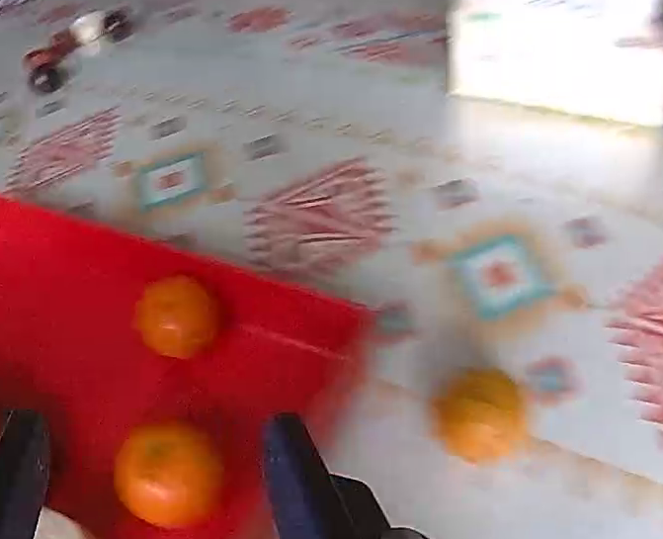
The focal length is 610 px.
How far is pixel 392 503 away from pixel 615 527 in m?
0.083

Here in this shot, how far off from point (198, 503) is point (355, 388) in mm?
78

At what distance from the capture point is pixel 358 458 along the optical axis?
21.1 cm

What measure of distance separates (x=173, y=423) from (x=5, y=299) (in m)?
0.139

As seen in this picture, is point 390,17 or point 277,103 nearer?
point 277,103

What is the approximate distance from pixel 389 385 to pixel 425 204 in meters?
0.105

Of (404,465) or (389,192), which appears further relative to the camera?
(389,192)

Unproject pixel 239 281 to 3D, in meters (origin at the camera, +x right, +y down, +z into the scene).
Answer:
(-0.035, 0.005, 0.231)

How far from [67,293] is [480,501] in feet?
0.668

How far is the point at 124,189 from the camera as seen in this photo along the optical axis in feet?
1.072

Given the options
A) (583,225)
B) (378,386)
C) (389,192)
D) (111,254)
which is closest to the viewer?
(378,386)

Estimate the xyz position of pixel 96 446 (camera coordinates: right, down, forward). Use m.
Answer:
(-0.087, 0.069, 0.212)

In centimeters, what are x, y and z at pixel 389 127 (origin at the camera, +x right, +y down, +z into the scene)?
(3.6, -8.2, 34.8)

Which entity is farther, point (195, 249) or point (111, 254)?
point (195, 249)

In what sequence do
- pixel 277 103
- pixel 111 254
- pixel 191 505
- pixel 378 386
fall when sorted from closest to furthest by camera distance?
1. pixel 191 505
2. pixel 378 386
3. pixel 111 254
4. pixel 277 103

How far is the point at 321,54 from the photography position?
16.46 inches

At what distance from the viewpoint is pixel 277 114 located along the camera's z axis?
367 mm

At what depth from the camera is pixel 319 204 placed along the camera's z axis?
12.01 inches

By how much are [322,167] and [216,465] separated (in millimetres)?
186

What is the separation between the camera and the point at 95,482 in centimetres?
20.1

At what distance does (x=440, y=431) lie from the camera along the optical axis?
0.200 m

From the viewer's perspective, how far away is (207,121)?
368 millimetres

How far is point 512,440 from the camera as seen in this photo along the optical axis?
19.2 cm
